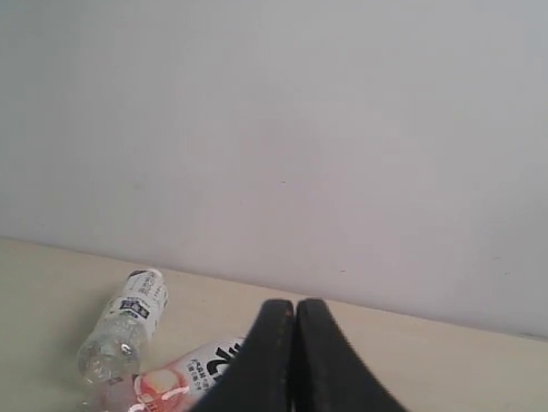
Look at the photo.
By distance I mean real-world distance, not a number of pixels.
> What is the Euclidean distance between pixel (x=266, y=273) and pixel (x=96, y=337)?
11.5 inches.
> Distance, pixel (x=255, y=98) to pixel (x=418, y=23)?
8.9 inches.
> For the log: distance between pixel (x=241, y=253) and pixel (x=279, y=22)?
13.2 inches.
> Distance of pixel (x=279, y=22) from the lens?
26.8 inches.
